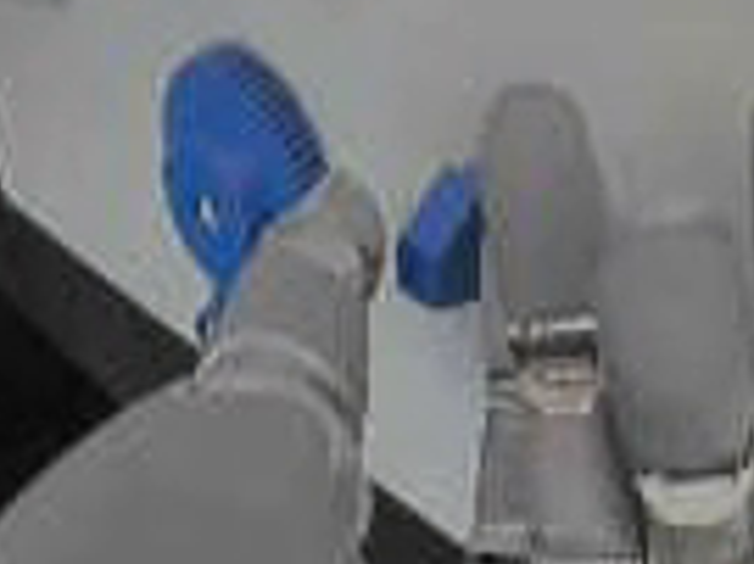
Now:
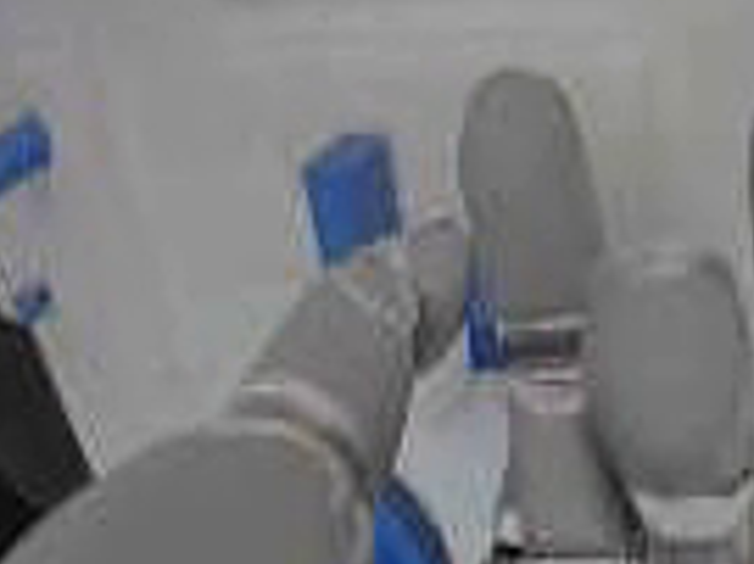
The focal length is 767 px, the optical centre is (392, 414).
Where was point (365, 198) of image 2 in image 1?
out of view
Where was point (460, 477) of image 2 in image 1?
[341, 48]
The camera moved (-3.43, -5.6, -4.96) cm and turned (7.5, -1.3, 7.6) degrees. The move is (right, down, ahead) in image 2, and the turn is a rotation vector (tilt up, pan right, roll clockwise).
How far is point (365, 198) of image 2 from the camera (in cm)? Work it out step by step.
Same point in image 1: out of view, so can't triangulate
Estimated depth ≈ 16.1 cm
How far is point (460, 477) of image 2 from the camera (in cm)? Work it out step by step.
Same point in image 1: (341, 48)
Lens distortion: too large to triangulate
Estimated depth ≈ 22.0 cm
